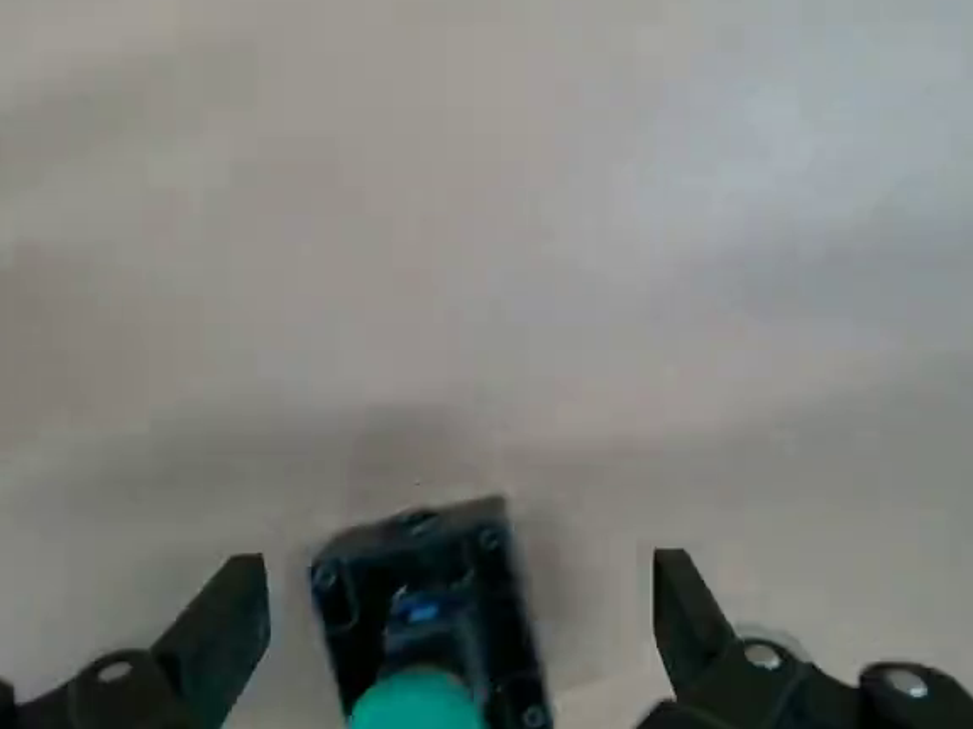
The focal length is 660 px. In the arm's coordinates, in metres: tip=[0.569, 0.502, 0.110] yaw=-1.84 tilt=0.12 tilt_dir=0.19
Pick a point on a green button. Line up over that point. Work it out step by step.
Green button: pixel (413, 697)
Where the gripper would land: (495, 464)
Offset right in the picture ≈ -0.020 m
Offset up in the picture ≈ -0.055 m
Picture right, in the arm's axes = (cos(yaw), sin(yaw)) = (cos(-1.84), sin(-1.84)) = (-0.266, -0.964)
Picture up, in the arm's axes = (-sin(yaw), cos(yaw)) = (0.964, -0.266)
Move = offset right · picture right + offset up · picture up = -0.020 · (-0.266, -0.964) + (-0.055) · (0.964, -0.266) = (-0.048, 0.034) m
New position = tip + move = (0.569, 0.502) + (-0.048, 0.034) = (0.521, 0.536) m
Length of the move = √((-0.048)² + 0.034²) = 0.059 m
Lined up before the move (within 0.02 m)? 0.059 ≥ 0.02, so no
